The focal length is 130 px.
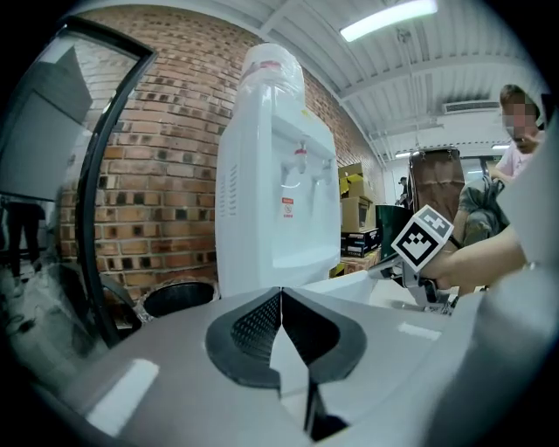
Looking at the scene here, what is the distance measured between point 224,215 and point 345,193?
0.780 meters

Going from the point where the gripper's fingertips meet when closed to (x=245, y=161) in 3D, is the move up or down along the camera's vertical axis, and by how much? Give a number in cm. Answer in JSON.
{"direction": "up", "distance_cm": 17.1}

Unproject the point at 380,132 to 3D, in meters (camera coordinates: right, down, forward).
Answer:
(2.705, -2.420, 2.565)

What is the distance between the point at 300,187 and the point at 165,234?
50.9 centimetres

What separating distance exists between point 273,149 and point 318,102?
1.577 metres

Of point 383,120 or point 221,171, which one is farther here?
point 383,120

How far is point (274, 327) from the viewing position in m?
0.090

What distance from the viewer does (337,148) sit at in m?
1.355

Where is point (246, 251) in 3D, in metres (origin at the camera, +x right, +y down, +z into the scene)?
(-0.058, 0.051, 0.233)

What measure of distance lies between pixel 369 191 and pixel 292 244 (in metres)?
0.864

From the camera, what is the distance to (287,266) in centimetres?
23.2

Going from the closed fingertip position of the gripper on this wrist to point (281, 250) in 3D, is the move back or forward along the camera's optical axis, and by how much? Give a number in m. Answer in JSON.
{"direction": "forward", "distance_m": 0.156}

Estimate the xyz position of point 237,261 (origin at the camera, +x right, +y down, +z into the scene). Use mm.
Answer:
(-88, 82, 266)

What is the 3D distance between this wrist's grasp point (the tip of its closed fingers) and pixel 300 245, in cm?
19.7

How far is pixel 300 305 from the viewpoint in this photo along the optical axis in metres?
0.079

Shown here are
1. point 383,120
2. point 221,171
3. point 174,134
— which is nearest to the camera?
point 221,171

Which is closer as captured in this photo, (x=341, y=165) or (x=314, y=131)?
(x=314, y=131)

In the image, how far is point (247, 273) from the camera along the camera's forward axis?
23.0 centimetres

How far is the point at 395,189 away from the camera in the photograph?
11.321 ft

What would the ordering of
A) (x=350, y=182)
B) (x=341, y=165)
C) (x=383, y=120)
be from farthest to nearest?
(x=383, y=120) → (x=341, y=165) → (x=350, y=182)

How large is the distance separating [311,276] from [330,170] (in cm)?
26.2

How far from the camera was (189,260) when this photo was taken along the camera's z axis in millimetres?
462

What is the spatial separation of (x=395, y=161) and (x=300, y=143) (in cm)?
530.7

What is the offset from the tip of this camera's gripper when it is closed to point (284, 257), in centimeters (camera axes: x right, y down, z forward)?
(0.4, 1.8, 15.9)

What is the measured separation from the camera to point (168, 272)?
0.406 meters

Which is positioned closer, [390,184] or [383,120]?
[383,120]

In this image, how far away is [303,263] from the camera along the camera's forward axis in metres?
0.260
